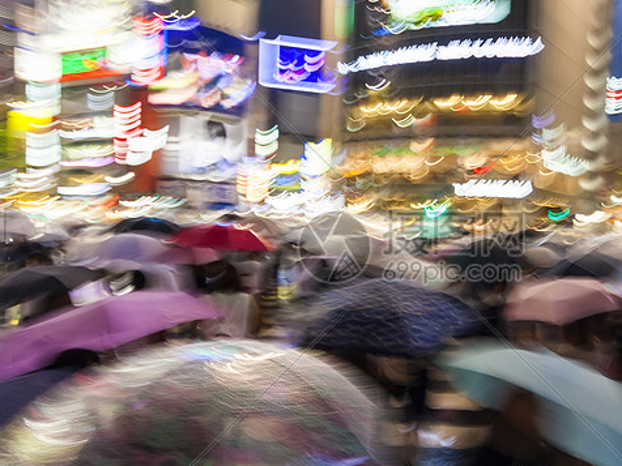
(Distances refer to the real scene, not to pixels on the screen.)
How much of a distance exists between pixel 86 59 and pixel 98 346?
54576 mm

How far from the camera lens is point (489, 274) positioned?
22.7 feet

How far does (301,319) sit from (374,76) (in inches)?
2183

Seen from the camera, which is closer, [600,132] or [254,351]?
[254,351]

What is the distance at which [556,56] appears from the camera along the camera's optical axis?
5321 cm

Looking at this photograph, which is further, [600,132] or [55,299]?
[600,132]

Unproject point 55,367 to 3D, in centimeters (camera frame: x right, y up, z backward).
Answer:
(-117, -63, -328)

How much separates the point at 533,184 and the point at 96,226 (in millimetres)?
40543

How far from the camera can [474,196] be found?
174 ft

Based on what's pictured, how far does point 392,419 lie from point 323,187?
52962mm

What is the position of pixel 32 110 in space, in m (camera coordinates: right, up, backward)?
(-20.40, 9.10, -53.24)

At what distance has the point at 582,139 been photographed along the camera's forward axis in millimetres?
66393

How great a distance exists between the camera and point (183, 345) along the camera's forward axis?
2.73 meters

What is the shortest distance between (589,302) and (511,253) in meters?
2.46

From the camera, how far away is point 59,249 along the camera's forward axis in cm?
1216

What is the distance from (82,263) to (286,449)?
7.24m

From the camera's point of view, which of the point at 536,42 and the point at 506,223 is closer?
the point at 506,223

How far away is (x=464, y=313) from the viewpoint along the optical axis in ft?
14.3

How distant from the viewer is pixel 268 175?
68412 mm

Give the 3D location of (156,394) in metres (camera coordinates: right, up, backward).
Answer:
(-0.46, -0.49, -2.08)

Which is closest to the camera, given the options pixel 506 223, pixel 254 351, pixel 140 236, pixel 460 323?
pixel 254 351

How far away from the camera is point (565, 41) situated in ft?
182

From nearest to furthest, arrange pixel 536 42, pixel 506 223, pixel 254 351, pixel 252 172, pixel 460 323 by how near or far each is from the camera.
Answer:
pixel 254 351 < pixel 460 323 < pixel 506 223 < pixel 536 42 < pixel 252 172
